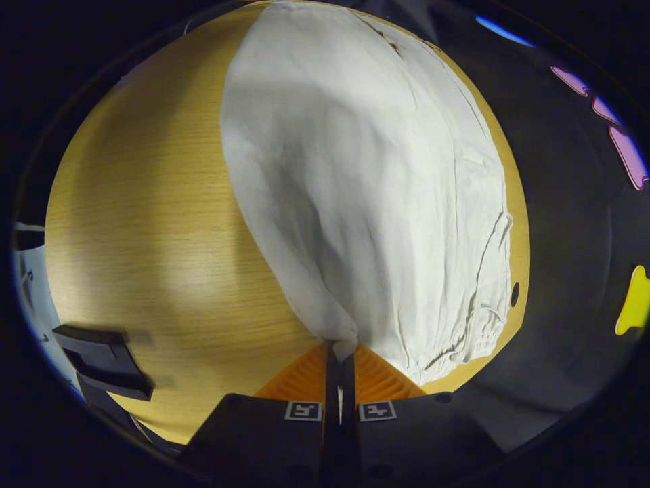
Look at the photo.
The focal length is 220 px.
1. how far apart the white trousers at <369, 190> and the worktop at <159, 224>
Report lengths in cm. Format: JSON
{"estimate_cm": 14.3}
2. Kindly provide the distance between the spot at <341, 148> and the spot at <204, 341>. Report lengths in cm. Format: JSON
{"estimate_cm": 17.5}
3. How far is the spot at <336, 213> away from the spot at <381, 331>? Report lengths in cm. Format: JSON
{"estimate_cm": 10.8}
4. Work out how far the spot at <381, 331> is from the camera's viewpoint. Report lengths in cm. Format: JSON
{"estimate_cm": 15.3}
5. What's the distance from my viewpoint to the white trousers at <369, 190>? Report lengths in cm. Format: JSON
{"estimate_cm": 15.1}
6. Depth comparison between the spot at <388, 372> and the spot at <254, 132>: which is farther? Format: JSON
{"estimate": "spot at <254, 132>"}
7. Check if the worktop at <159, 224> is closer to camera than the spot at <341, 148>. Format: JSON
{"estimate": true}
